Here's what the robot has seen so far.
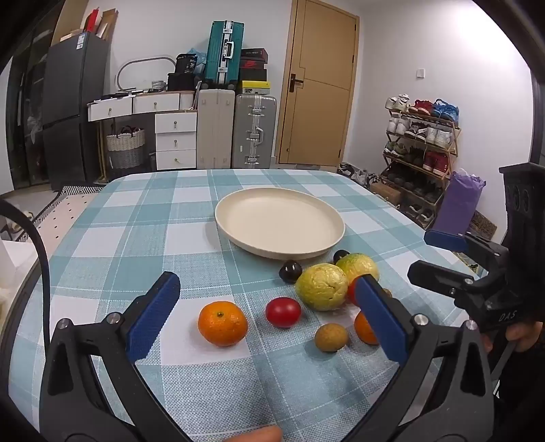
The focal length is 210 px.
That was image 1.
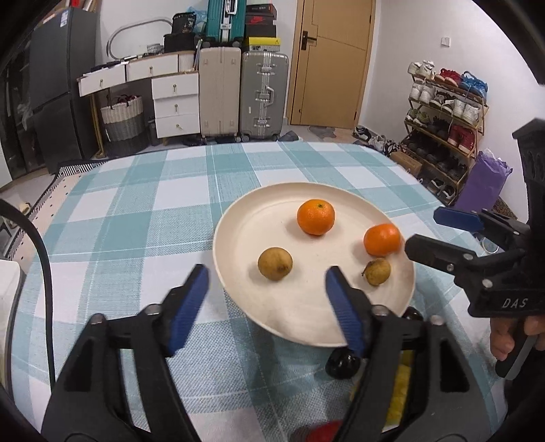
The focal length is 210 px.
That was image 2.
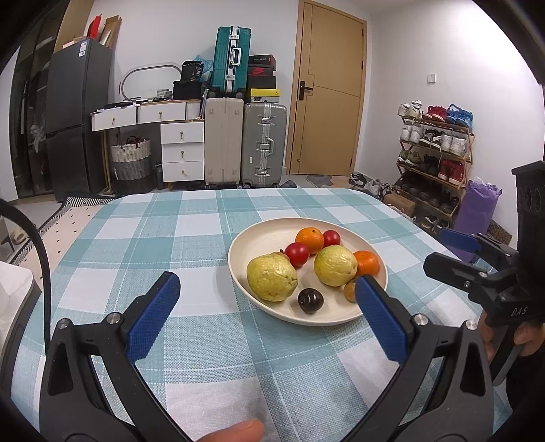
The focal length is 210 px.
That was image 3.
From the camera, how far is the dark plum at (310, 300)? The distance between the lens and the dark plum at (310, 300) is 0.19 meters.
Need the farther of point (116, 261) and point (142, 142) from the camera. Between point (116, 261) and point (142, 142), the more distant from the lens is point (142, 142).
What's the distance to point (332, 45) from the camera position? The distance from the camera to point (332, 45) is 1.82 meters.
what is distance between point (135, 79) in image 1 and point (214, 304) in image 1 distance from point (135, 79) in image 1 to point (214, 304) in image 1 is roughly 2.22 meters
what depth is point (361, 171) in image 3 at The estimated depth of point (361, 171) in image 3 from the camera is 2.63 meters.
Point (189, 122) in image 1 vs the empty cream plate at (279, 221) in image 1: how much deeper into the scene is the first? Taking the empty cream plate at (279, 221) in image 1 as the reference, point (189, 122) in image 1 is farther away by 1.14 meters.
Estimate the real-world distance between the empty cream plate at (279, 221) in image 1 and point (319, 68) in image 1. Point (319, 68) in image 1 lies at a distance from the empty cream plate at (279, 221) in image 1 of about 2.53 meters.
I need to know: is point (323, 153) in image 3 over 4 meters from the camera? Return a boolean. false
